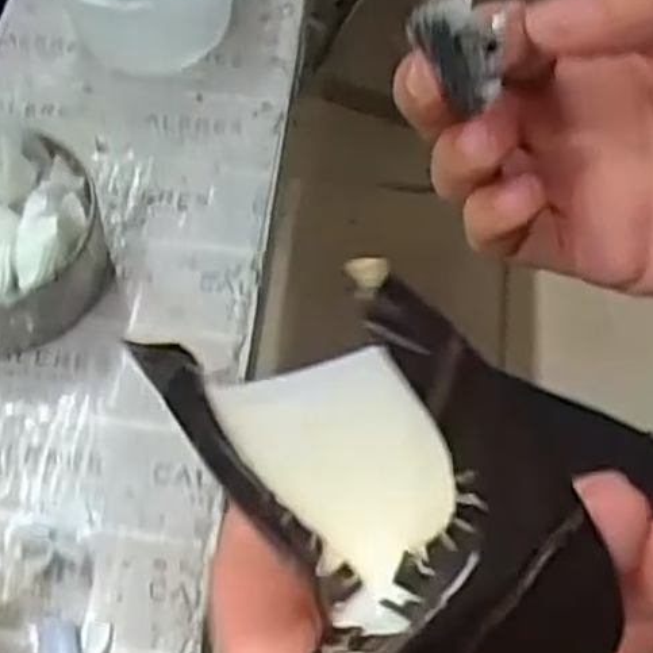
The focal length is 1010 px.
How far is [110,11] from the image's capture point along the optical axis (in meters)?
0.607

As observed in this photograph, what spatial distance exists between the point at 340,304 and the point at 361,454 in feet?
4.596

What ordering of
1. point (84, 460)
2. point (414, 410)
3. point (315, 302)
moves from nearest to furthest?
point (414, 410) → point (84, 460) → point (315, 302)

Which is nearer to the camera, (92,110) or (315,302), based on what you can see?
(92,110)

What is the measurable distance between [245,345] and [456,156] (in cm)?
30.4

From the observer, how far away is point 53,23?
26.18 inches

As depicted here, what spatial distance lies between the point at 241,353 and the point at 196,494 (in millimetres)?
84

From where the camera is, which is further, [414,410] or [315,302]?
[315,302]

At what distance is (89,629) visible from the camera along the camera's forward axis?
1.477ft

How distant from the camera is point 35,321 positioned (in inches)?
19.74

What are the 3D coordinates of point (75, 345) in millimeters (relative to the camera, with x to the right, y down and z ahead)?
(-133, 10, 527)

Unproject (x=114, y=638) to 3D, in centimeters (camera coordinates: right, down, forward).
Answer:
(-9.5, 14.0, 44.8)

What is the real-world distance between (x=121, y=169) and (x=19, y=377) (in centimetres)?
15.5

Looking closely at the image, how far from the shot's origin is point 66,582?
46.0 cm

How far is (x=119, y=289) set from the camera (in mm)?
547

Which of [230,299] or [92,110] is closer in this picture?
[230,299]

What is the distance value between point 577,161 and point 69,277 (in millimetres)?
290

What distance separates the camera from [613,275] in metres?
0.283

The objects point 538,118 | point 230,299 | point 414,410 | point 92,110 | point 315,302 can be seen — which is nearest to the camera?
point 414,410

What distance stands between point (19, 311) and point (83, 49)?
24.2 cm

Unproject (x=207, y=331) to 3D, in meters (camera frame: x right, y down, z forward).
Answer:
(-0.063, 0.003, 0.536)

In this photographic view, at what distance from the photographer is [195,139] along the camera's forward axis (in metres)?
0.616

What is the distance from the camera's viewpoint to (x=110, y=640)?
44.7 centimetres
